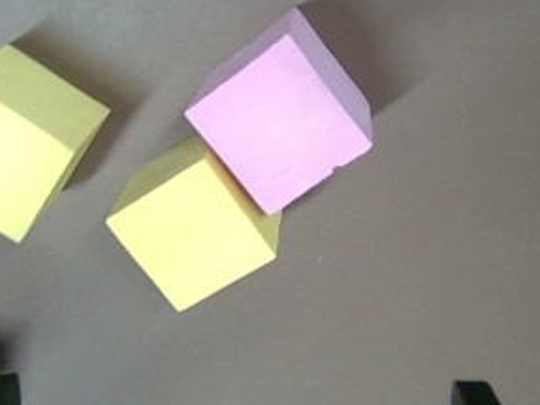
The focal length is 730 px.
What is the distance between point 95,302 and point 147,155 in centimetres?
10.3

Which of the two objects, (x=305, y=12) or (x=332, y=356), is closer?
(x=305, y=12)

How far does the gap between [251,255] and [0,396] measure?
0.689ft

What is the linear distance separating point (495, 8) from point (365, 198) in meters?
0.12

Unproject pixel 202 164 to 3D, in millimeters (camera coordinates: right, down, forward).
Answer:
(-31, -18, 332)

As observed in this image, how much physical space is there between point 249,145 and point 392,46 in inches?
3.76

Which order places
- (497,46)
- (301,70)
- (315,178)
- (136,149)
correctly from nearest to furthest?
1. (301,70)
2. (315,178)
3. (497,46)
4. (136,149)

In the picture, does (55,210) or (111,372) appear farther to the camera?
(111,372)

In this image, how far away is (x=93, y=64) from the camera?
38.0 cm

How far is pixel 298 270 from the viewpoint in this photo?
1.391 ft

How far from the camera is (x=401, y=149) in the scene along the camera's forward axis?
387 millimetres

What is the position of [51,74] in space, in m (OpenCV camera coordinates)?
(-0.115, -0.068, 0.381)

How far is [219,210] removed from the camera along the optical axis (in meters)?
0.34

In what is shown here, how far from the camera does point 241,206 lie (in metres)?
0.34

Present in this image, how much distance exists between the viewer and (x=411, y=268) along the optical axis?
0.42 metres

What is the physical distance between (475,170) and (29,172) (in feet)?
0.74

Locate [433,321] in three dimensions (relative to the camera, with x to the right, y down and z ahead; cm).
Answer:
(9.6, 6.8, 43.1)

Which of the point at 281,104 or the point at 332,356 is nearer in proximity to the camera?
the point at 281,104

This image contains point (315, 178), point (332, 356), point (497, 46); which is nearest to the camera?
point (315, 178)

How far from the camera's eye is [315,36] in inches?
13.75

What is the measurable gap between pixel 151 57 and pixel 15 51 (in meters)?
0.07

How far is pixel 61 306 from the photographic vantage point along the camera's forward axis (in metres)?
0.45

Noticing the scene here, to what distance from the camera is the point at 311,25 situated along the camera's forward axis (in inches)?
14.22
